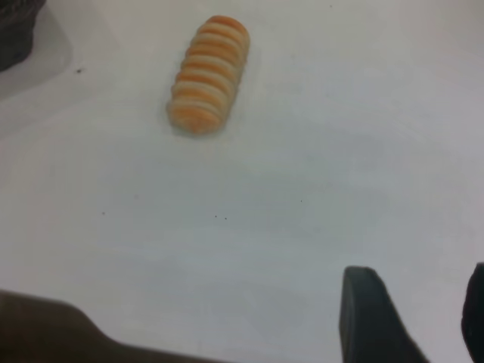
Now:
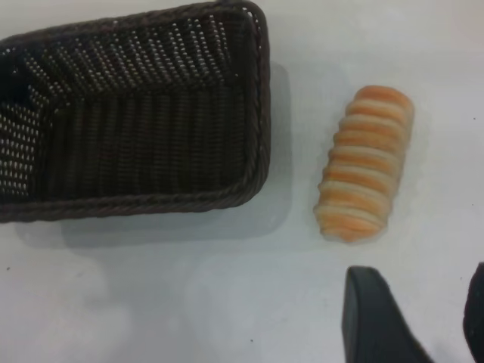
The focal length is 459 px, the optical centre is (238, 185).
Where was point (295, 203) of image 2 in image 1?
[150, 107]
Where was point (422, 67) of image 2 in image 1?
[257, 15]
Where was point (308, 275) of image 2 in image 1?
[159, 163]
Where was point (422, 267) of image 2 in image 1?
[250, 157]
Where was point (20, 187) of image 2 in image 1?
out of view
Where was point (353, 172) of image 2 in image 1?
[201, 74]
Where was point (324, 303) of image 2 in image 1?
[171, 184]
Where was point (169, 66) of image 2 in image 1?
out of view
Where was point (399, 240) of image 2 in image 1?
[234, 138]
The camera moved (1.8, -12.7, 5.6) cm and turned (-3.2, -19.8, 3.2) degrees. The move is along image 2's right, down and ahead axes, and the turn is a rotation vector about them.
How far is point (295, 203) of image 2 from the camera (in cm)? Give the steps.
Match in image 1: (150, 107)
Lens distortion: small
Without the rotation = (150, 107) rotated by (3.2, 19.8, -3.2) degrees = (305, 81)
Shift in y = 81 - 203 = -122 px
Pixels from centre = 81 - 185 = -104 px
Depth = (focal length · move down - pixels from centre · move ahead) / shift = (459 · (-12.7) - (-104) · 5.6) / (-122) = (-5829.3 - (-582.4)) / (-122) = -5246.9 / (-122) = 43.0 cm
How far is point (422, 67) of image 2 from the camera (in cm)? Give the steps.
Match in image 1: (257, 15)
Lens distortion: small
Without the rotation = (257, 15) rotated by (3.2, 19.8, -3.2) degrees = (416, -35)
Shift in y = -35 - 67 = -102 px
Pixels from centre = -35 - 185 = -220 px
Depth = (focal length · move down - pixels from centre · move ahead) / shift = (459 · (-12.7) - (-220) · 5.6) / (-102) = (-5829.3 - (-1232)) / (-102) = -4597.3 / (-102) = 45.1 cm
